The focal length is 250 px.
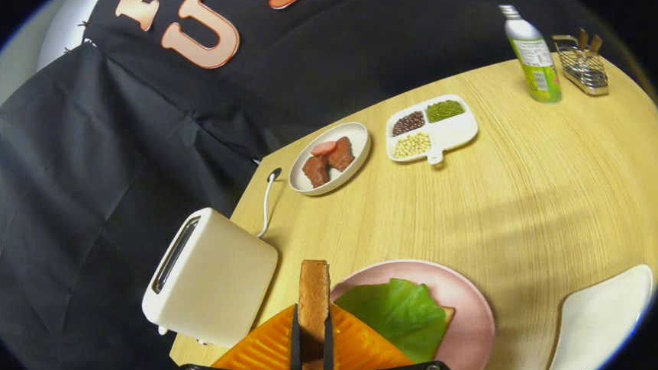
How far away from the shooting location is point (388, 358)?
0.076 m

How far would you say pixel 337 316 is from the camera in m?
0.120

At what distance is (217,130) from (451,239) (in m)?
1.082

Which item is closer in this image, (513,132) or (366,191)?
(513,132)

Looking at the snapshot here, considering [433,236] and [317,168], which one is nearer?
[433,236]

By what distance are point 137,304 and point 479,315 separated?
1.070 metres

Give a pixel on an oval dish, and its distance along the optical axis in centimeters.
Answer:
(330, 157), 52.0 centimeters

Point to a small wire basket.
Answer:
(581, 65)

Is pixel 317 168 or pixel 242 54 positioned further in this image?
pixel 242 54

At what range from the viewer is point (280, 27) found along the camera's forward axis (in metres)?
0.568

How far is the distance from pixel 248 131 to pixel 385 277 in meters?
0.996

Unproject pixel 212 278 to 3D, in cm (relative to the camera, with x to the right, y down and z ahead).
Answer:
(-16.1, 14.6, 29.8)

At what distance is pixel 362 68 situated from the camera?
628 millimetres

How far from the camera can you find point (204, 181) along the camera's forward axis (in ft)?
3.382

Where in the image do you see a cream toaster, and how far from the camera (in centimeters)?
[211, 280], 29.5 centimeters

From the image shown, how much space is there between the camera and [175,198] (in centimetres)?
93.1

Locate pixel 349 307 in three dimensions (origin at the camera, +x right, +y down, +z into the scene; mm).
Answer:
(25, 152, 241)

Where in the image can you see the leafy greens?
(401, 312)

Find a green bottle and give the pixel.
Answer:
[533, 57]

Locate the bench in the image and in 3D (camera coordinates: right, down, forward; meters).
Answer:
(504, 204), at (0.199, 0.019, 0.232)

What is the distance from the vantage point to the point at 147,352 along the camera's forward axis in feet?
1.862

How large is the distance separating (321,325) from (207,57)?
0.982 m

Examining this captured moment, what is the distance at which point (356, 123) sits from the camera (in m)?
0.532
